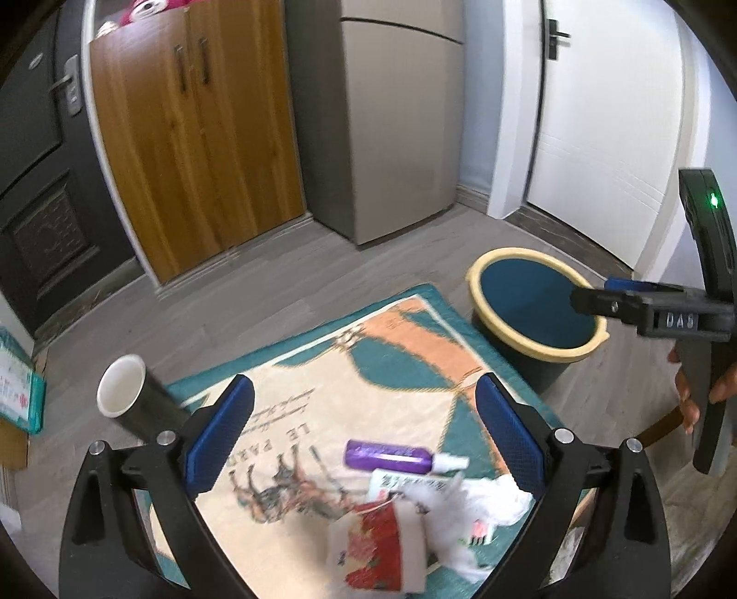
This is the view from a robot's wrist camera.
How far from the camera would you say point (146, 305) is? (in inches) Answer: 32.0 in
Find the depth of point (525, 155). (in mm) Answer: 1017 mm
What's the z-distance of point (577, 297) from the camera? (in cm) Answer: 15.4 cm
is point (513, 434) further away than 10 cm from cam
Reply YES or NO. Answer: NO
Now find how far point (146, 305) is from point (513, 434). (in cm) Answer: 112.5 cm
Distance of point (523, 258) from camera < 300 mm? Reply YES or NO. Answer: NO
